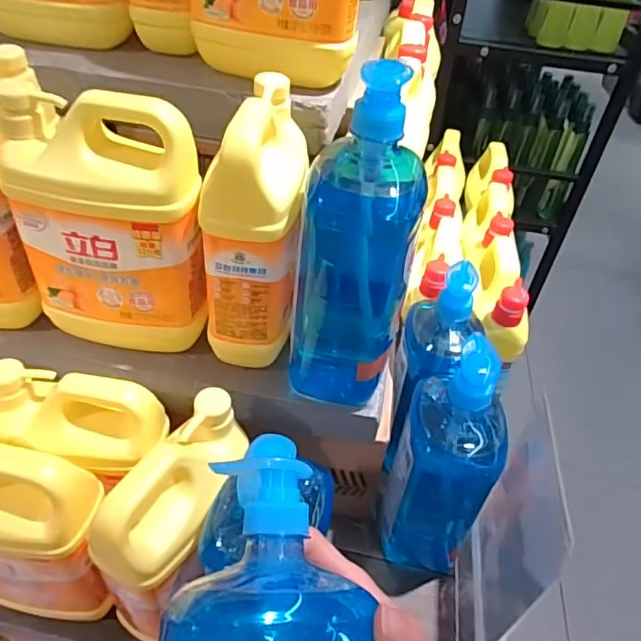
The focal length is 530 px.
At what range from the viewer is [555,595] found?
1432 mm

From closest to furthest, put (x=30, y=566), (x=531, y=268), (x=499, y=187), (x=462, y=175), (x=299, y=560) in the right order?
(x=299, y=560) → (x=30, y=566) → (x=499, y=187) → (x=462, y=175) → (x=531, y=268)

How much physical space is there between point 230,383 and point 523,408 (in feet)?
6.019

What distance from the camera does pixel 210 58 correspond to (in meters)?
0.494

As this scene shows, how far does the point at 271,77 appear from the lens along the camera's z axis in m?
0.425

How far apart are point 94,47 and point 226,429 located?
0.395 m

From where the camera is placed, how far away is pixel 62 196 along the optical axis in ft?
1.294

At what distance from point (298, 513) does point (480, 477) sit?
0.225 m

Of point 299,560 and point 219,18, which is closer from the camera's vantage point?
point 299,560

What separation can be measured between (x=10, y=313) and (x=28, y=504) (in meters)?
0.194

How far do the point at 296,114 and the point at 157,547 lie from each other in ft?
1.214

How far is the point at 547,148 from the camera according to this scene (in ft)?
3.164

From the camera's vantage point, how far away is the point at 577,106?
0.941 metres

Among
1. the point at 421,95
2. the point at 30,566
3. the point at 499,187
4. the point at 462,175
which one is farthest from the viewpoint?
the point at 462,175

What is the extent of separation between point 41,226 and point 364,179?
25.3 cm

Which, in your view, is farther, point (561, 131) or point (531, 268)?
point (531, 268)

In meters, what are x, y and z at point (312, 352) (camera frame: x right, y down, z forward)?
(-0.007, 0.029, 0.466)

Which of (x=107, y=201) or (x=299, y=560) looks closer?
(x=299, y=560)

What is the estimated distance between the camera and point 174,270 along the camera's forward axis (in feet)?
1.417

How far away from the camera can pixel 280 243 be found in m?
0.400

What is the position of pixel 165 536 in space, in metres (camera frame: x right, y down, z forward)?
(-0.114, 0.160, 0.390)

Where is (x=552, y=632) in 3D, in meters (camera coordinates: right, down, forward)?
(0.568, 0.764, 1.294)

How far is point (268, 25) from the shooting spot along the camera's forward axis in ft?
1.457
